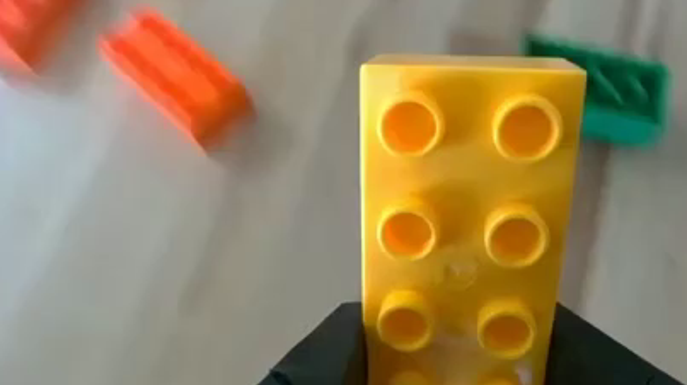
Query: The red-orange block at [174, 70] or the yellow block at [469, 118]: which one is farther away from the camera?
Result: the red-orange block
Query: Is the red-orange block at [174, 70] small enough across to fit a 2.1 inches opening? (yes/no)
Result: yes
